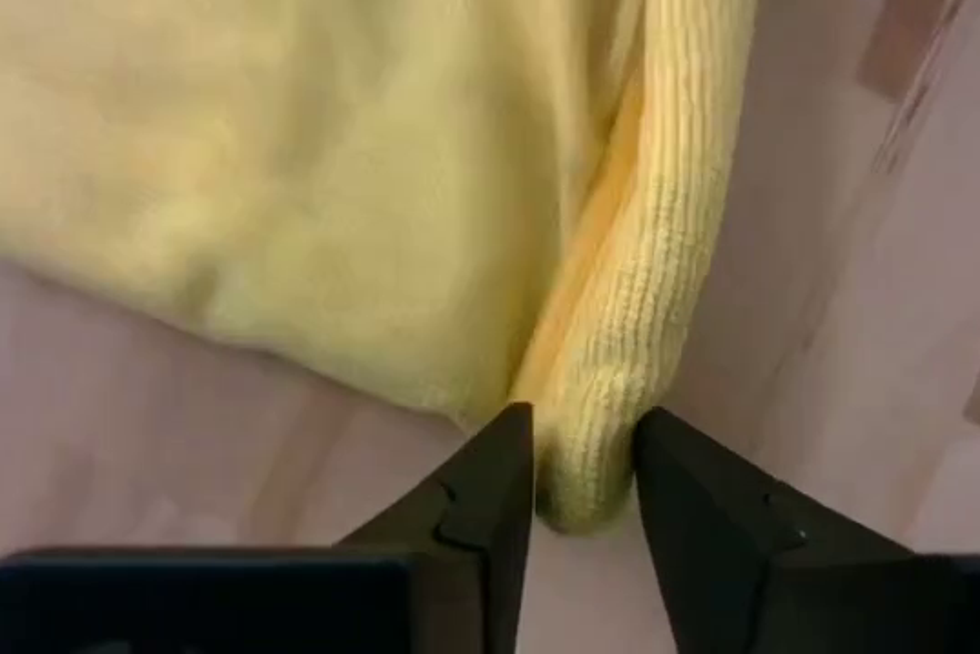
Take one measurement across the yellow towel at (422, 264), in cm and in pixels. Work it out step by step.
Actual span ~ 12.4 cm
Endpoints: (30, 264), (705, 264)
Span in pixels = 705 - 30 = 675 px
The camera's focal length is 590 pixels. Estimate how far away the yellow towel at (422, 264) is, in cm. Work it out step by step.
Depth = focal length * actual span / span in pixels = 590 * 12.4 / 675 = 10.8 cm
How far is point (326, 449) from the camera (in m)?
0.12
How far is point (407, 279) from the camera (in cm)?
11.4
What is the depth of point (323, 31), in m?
0.11
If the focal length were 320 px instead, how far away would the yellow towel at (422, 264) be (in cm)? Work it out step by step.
Depth = focal length * actual span / span in pixels = 320 * 12.4 / 675 = 5.9 cm
